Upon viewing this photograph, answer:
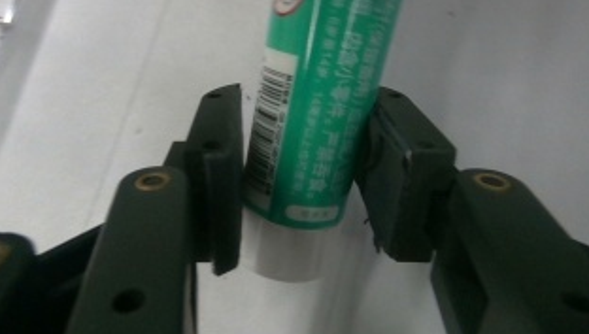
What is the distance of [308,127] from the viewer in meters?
0.079

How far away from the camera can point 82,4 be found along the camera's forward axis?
17.1 centimetres

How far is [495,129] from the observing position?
111mm

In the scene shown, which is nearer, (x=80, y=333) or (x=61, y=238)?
(x=80, y=333)

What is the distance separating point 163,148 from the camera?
0.141 meters

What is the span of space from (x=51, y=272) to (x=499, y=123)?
0.108 m

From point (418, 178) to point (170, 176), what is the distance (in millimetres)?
44

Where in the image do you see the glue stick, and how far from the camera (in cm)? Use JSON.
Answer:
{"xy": [316, 82], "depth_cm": 7.6}

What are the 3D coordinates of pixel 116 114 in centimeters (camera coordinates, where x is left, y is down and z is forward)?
(6.7, -2.0, 15.1)

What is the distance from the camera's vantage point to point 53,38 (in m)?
0.172

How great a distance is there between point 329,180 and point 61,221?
0.378ft

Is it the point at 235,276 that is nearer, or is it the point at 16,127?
the point at 235,276

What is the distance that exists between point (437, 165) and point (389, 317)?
0.052m

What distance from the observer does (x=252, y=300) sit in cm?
11.9

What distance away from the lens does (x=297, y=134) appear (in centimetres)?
8.0

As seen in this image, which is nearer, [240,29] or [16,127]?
[240,29]

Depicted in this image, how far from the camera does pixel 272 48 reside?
0.078 meters

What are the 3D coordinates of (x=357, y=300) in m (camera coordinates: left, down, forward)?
(-0.017, 0.036, 0.111)
